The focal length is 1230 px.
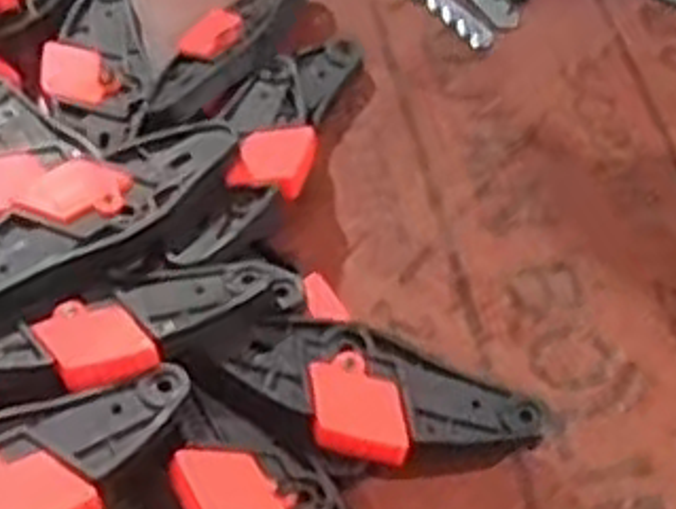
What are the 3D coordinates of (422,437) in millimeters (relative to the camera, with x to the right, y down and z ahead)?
(29, 63, 420)

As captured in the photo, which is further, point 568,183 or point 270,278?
point 568,183

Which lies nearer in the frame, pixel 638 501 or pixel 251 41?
pixel 638 501

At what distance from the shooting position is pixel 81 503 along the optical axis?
385 millimetres

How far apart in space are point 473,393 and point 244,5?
23.0 cm

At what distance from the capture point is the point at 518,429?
0.424 m

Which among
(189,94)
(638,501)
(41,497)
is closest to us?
(41,497)

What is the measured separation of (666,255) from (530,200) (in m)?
0.059

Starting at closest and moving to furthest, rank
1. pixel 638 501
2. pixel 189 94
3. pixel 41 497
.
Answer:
pixel 41 497 < pixel 638 501 < pixel 189 94

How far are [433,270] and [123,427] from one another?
14.7 cm

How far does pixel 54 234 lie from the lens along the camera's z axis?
0.444 meters

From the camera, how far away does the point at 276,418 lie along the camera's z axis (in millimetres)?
423

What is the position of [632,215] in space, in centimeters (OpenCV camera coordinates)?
(12.2, -1.6, 51.1)

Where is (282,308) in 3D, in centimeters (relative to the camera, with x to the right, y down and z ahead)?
(-2.0, 1.9, 44.4)

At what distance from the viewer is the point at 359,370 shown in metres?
0.430

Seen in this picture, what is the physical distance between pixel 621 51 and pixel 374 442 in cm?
25.1

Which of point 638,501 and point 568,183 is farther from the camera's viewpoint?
point 568,183

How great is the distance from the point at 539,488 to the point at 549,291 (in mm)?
87

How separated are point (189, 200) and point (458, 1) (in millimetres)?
199

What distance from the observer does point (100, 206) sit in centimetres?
45.0

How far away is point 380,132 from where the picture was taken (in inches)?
21.05

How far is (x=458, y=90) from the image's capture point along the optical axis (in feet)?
1.821

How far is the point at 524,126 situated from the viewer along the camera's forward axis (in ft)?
1.778
